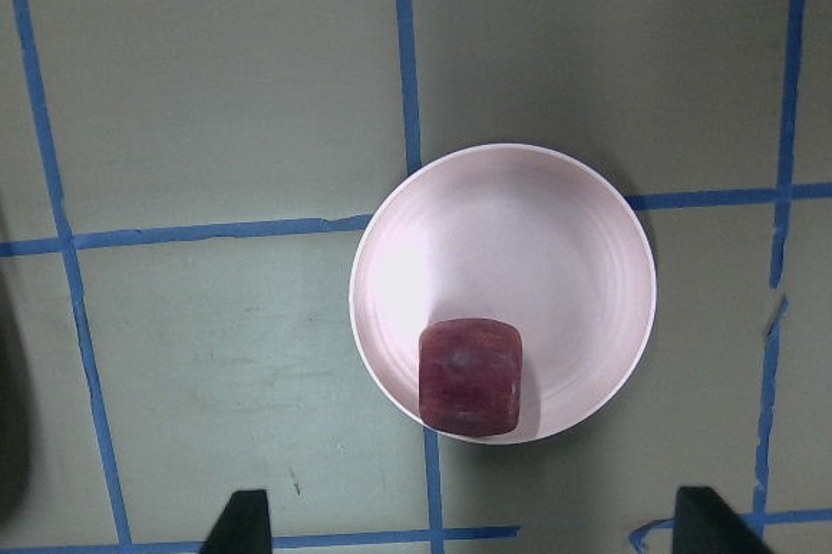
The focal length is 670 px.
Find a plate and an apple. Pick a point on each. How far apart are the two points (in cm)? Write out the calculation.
Plate: pixel (511, 237), depth ≈ 44.4 cm
Apple: pixel (469, 375), depth ≈ 39.3 cm
Difference in the image plane ≈ 9.4 cm
Depth difference = 44.4 − 39.3 = 5.1 cm
Total distance = √(difference in the image plane² + depth difference²) = √(9.4² + 5.1²) = 10.7 cm
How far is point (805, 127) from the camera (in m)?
0.426
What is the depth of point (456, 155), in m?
0.416
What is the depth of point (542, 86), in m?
0.422
